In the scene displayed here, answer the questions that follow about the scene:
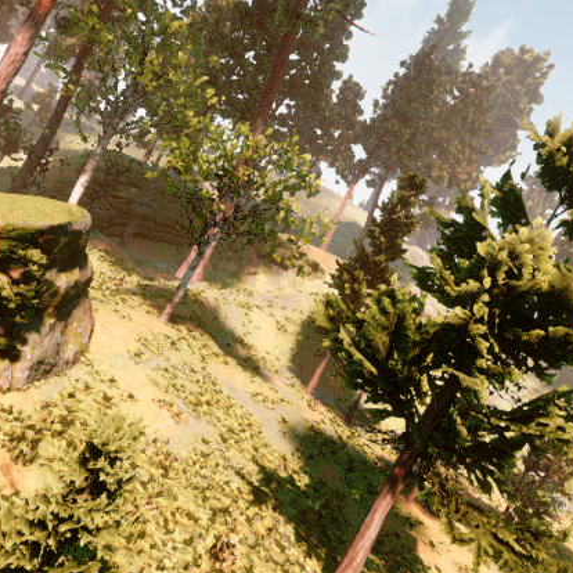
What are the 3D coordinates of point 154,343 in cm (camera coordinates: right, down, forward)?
(-518, 215, 1751)

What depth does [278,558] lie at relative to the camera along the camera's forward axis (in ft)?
40.2

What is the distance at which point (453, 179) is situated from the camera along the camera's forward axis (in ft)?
202

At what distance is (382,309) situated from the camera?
10.8 meters

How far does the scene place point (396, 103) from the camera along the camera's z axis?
53.9 meters

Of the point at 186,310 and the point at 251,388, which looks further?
the point at 186,310

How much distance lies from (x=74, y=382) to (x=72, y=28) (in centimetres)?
2412

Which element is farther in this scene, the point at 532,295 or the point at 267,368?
the point at 267,368

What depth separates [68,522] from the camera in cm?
663

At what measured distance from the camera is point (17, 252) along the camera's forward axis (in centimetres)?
1154

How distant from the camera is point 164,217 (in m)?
41.6

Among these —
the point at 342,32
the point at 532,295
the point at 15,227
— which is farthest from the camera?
the point at 342,32

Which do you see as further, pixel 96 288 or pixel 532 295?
pixel 96 288

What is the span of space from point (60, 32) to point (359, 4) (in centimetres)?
2524

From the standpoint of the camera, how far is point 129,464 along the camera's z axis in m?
12.3

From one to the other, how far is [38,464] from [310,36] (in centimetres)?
2872

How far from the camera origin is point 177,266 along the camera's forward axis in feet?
138

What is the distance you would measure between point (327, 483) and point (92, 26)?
25.7 metres

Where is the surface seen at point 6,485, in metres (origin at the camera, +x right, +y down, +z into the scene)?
(-5.82, 4.06, 9.53)

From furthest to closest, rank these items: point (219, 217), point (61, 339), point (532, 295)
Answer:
point (219, 217), point (61, 339), point (532, 295)

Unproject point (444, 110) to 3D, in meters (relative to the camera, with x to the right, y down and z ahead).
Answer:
(23.40, -26.32, 63.70)

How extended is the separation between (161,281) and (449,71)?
59.7 metres

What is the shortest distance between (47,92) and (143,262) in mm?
41475
